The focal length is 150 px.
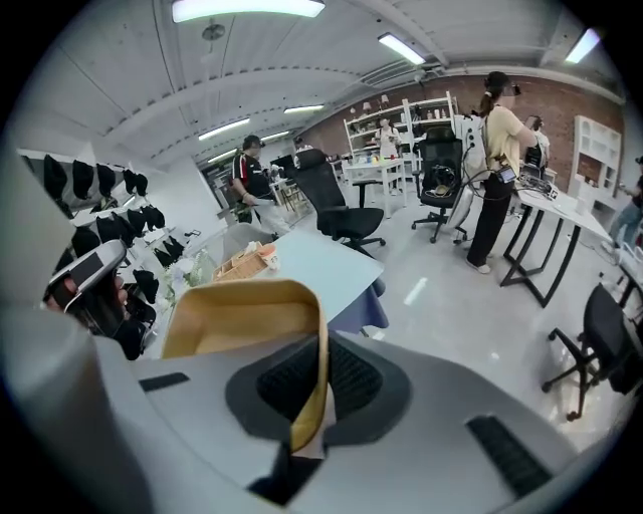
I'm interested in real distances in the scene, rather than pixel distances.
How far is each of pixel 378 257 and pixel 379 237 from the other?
0.401 m

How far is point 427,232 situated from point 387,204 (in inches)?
27.86

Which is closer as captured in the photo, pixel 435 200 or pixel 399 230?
pixel 435 200

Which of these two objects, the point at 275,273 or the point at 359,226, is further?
the point at 359,226

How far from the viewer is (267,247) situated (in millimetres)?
675

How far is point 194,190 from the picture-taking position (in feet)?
12.670

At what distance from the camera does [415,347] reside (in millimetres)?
816

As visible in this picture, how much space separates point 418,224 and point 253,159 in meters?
2.313

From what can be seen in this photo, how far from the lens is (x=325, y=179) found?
4.666 feet

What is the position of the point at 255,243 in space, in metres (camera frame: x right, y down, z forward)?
(-0.356, -0.069, 0.740)

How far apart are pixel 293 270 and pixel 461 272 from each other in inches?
56.72

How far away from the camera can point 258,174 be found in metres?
1.704

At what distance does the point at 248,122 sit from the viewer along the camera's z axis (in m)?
3.407

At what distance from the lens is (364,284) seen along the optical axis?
50.4 centimetres

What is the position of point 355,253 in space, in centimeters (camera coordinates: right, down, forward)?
(12.9, -1.4, 64.0)

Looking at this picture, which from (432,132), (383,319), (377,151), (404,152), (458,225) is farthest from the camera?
(377,151)

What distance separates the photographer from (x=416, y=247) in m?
1.526
